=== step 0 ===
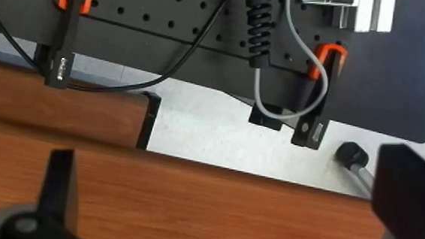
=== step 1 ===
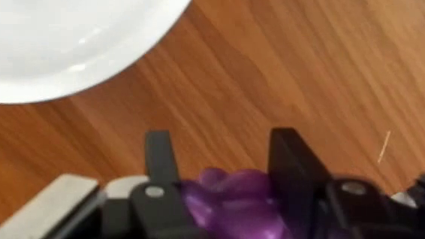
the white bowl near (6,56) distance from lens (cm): 28.1
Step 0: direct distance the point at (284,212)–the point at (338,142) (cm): 110.1
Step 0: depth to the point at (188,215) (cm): 54.2
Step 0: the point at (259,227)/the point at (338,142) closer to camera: point at (259,227)
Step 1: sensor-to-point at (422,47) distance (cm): 32.7
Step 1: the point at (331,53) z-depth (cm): 32.8
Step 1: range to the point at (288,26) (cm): 32.1
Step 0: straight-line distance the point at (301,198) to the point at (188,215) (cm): 12.2
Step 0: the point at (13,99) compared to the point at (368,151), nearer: point at (13,99)
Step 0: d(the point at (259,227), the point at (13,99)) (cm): 81.1
